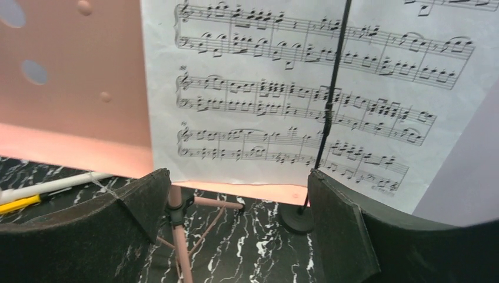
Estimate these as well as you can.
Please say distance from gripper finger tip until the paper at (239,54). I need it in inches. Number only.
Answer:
3.0
